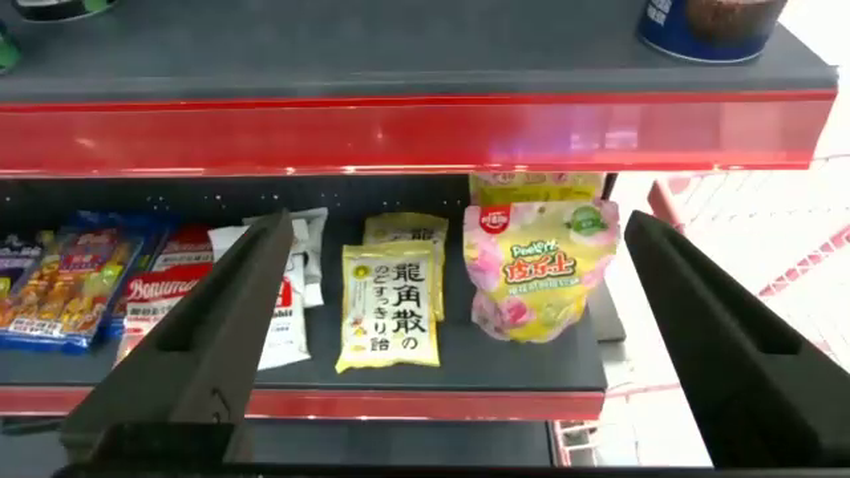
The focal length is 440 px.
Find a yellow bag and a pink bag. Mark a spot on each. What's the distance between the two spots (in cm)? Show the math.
Yellow bag: at (387, 306), depth: about 58.4 cm
Pink bag: at (539, 266), depth: about 48.8 cm
Difference in the image plane: about 18.8 cm
Depth difference = 58.4 - 48.8 = 9.6 cm
Total distance = sqrt(difference in the image plane^2 + depth difference^2) = sqrt(18.8^2 + 9.6^2) = 21.1 cm
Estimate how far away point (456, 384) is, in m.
0.542
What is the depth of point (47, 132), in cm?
23.3
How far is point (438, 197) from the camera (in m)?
0.684
